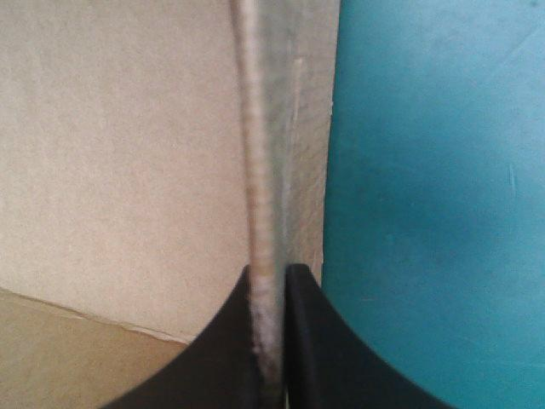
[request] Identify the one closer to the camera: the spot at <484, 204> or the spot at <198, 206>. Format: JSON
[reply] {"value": "spot at <484, 204>"}
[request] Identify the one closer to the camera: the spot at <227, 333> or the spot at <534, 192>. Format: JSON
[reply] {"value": "spot at <227, 333>"}
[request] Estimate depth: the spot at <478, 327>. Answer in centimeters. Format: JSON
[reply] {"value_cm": 16.2}
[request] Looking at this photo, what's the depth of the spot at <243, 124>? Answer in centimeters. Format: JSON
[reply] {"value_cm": 16.9}
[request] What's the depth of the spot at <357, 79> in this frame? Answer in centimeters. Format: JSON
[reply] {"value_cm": 15.6}
